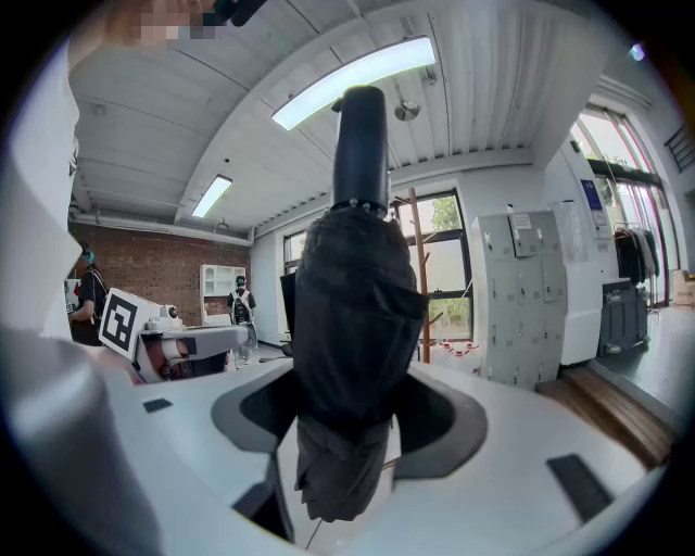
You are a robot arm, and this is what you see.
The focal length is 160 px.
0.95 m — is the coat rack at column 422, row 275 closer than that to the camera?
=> yes
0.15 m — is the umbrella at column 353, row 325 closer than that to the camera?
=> yes
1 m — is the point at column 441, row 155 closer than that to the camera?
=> no
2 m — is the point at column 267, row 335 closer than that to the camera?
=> no
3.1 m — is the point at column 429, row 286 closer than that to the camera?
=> yes
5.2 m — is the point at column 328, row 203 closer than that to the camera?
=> yes
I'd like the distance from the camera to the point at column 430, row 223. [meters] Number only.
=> 2.28
